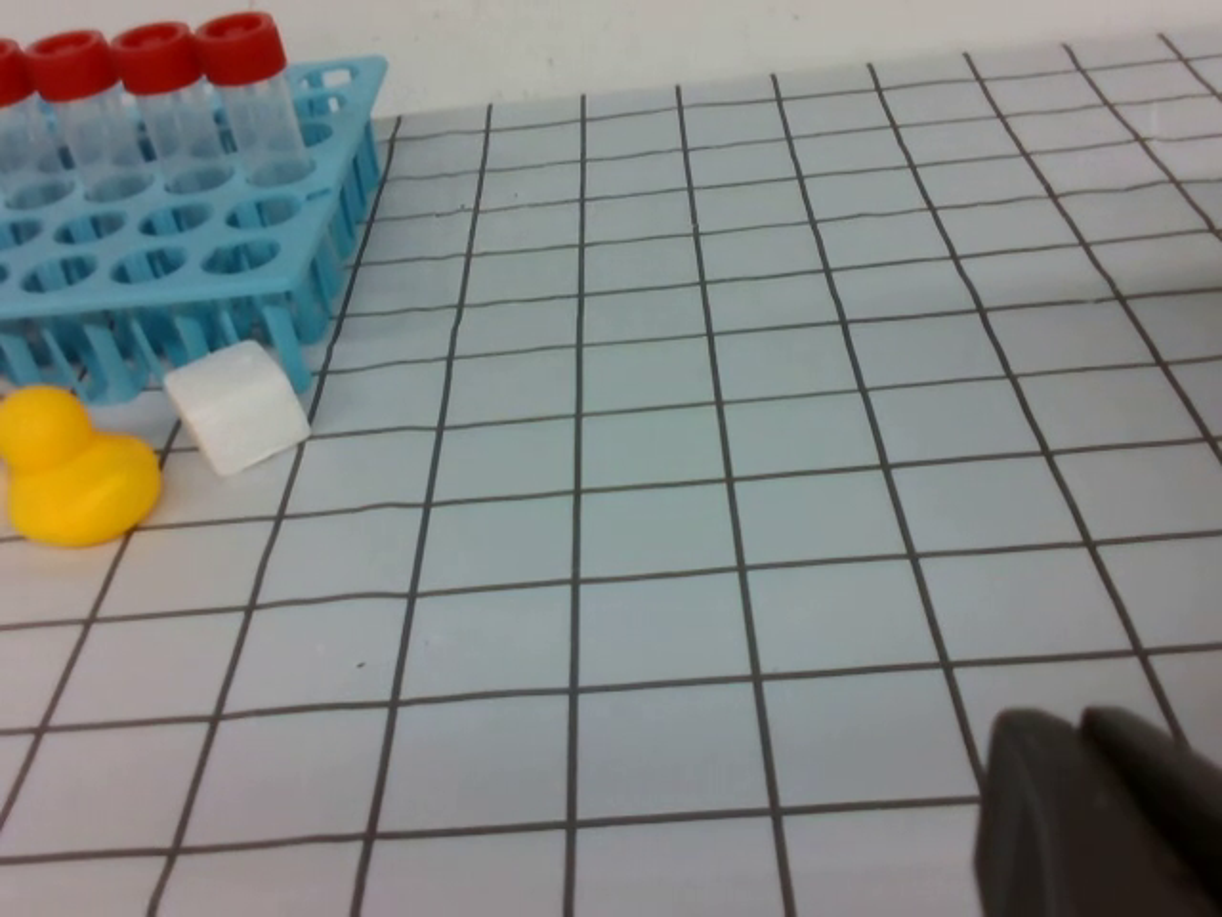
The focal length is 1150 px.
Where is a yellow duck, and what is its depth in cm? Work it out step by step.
Pixel: (83, 482)
Opposite edges: (81, 404), (81, 545)
Size in pixels = 545 - 404 = 141 px
Actual size: about 4.2 cm
Distance = focal length * actual size / size in pixels = 1150 * 4.2 / 141 = 34.3 cm
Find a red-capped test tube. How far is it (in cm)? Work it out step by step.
Pixel: (239, 46)
Opposite edges: (225, 110), (288, 88)
Size in pixels = sqrt((288 - 225)^2 + (110 - 88)^2) = 67 px
Actual size: about 2.3 cm
Distance = focal length * actual size / size in pixels = 1150 * 2.3 / 67 = 39.5 cm
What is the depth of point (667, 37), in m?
0.549
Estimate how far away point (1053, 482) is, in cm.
33.5
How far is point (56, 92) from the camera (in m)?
0.390
